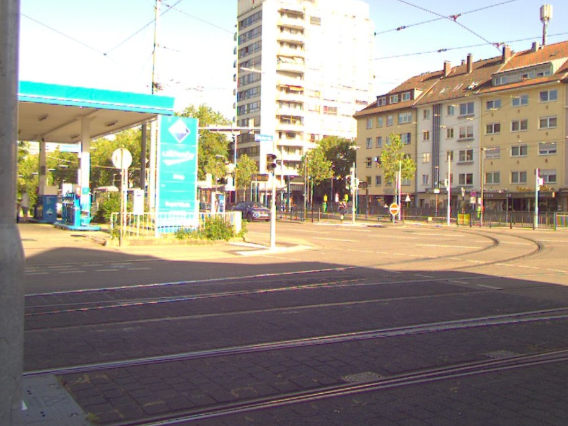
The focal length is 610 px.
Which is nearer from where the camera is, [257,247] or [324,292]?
[324,292]

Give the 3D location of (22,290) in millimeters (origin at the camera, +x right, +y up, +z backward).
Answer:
(-3767, -1061, -8654)

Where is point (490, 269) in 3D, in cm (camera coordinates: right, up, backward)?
(412, -109, -1241)

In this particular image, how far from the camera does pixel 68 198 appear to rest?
83.8 ft

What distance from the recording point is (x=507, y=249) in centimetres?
1717

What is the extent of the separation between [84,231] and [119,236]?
448 centimetres

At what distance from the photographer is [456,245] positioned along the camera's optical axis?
737 inches

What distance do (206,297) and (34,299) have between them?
2.22 meters

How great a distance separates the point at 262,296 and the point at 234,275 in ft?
7.84

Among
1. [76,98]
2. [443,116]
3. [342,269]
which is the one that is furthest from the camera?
[443,116]

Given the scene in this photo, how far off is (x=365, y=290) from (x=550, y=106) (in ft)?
208

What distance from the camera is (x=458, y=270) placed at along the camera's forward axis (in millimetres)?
11884

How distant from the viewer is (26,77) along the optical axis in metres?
21.0

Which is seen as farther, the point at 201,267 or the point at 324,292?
the point at 201,267

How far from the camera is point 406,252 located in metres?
15.8

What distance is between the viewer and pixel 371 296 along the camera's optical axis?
855cm

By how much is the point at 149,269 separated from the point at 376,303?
16.6ft

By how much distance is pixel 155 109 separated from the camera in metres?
24.1

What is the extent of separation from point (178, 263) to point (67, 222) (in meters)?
13.4

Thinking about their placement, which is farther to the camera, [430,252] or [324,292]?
[430,252]

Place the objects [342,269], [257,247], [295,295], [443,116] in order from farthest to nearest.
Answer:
[443,116]
[257,247]
[342,269]
[295,295]

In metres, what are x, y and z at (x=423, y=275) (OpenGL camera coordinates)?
(2.51, -1.08, -11.22)

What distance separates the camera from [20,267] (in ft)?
39.8
